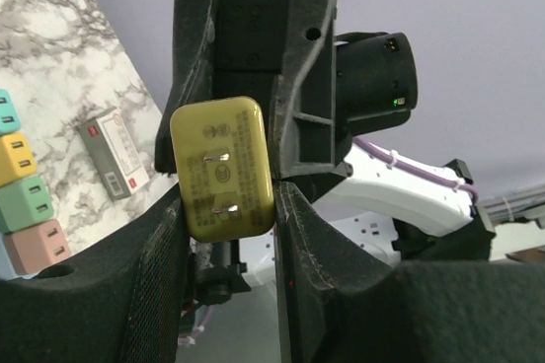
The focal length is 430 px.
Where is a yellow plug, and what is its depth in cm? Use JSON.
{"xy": [219, 143], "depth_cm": 12.1}
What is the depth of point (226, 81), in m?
0.222
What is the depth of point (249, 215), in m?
0.121
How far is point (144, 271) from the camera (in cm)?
7.9
